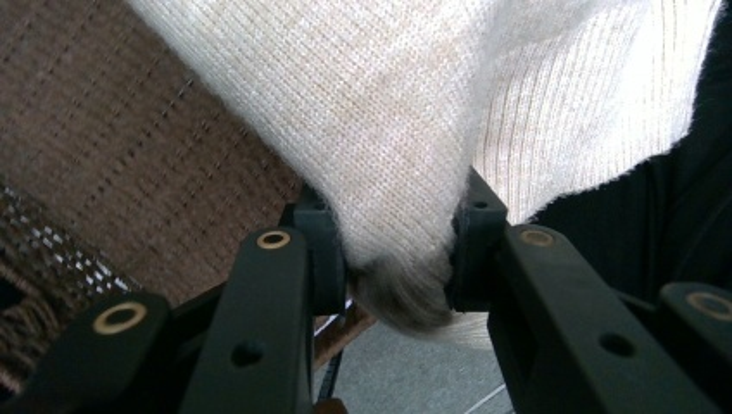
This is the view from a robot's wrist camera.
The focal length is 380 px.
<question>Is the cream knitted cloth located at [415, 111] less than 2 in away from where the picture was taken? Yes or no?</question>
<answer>no</answer>
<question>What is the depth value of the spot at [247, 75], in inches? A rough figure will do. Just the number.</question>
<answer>3</answer>
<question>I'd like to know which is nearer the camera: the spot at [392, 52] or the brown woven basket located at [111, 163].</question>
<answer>spot at [392, 52]</answer>
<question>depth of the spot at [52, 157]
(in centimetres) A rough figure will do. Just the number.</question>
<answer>28</answer>
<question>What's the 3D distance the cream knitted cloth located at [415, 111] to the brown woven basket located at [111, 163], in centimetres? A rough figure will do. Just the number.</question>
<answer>29</answer>
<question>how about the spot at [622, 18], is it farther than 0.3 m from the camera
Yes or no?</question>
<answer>no</answer>
